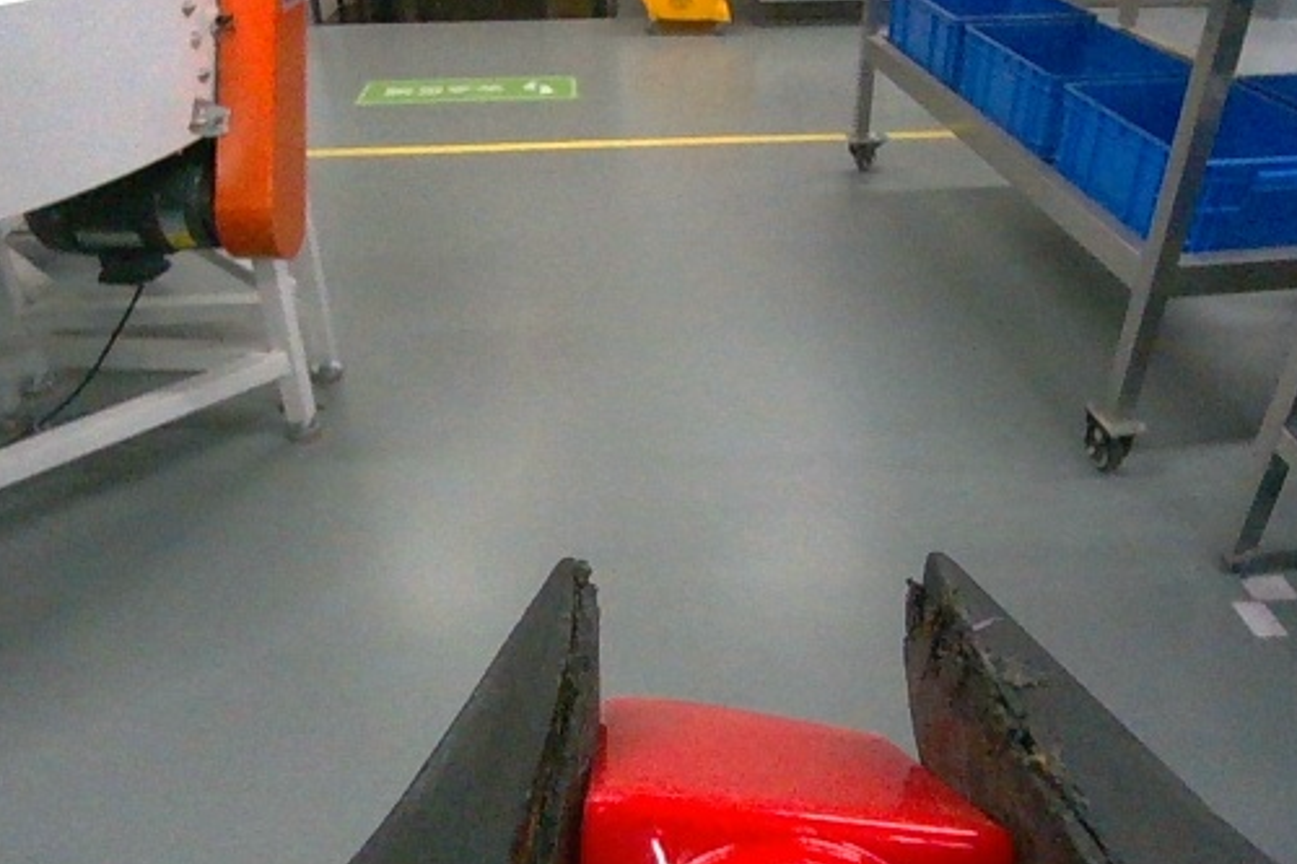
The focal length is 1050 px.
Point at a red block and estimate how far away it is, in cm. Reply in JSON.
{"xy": [763, 847], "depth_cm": 7.3}
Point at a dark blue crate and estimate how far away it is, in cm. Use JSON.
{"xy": [1018, 63], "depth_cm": 207.7}
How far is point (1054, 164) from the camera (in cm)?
200.1
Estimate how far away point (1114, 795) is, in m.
0.069
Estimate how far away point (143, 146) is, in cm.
138.1
